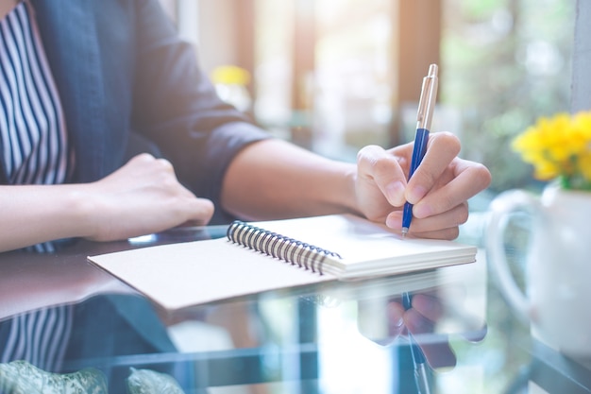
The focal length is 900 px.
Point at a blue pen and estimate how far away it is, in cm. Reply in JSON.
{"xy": [421, 134], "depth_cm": 67.6}
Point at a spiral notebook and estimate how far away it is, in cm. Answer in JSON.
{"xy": [276, 260], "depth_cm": 61.4}
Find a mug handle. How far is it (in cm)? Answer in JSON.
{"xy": [498, 249], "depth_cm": 60.3}
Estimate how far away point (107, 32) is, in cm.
91.1
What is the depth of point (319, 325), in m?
0.524
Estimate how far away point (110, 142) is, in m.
0.899
